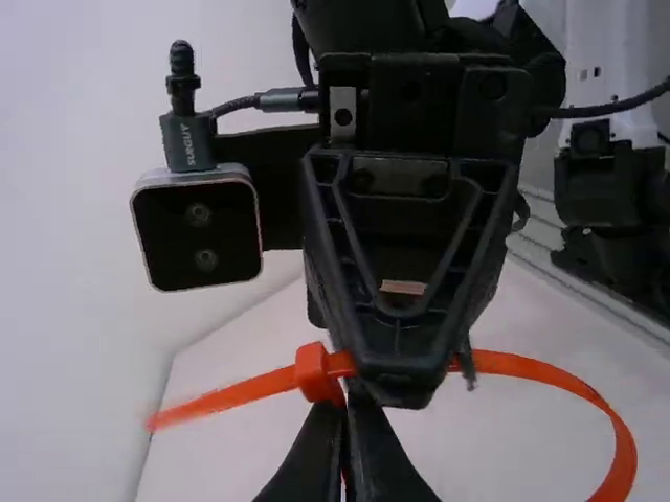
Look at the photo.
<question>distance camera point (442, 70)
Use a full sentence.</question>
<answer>Seen from the camera, point (442, 70) lies at a depth of 12.1 centimetres.</answer>
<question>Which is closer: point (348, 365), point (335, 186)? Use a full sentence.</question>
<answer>Comparing point (348, 365) and point (335, 186), the smaller distance from the camera belongs to point (348, 365).</answer>
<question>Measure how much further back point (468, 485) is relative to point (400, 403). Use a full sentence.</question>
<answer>Along the viewing axis, point (468, 485) lies beyond point (400, 403) by 30.7 centimetres.</answer>
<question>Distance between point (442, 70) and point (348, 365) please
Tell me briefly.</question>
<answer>The distance from point (442, 70) to point (348, 365) is 9.2 centimetres.</answer>
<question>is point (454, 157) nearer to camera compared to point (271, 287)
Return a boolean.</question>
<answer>true</answer>
